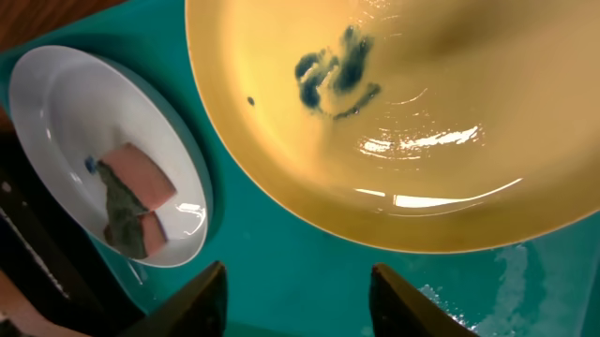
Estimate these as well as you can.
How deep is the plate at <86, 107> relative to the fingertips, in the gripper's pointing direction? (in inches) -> 6.3 in
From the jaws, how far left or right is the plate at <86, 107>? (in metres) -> 0.165 m left
